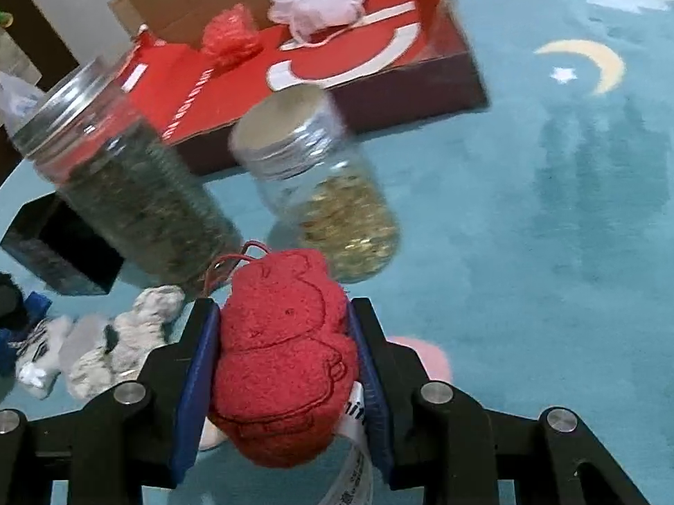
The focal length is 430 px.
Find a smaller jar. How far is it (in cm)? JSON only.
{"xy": [311, 171], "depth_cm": 14.8}
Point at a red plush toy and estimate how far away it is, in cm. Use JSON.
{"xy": [288, 368], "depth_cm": 9.8}
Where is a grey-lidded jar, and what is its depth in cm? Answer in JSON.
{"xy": [84, 140], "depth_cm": 16.3}
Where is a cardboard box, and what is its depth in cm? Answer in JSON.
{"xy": [400, 68], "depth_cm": 20.1}
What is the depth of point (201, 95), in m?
0.42
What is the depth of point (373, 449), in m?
0.08
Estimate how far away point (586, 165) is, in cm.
15.6
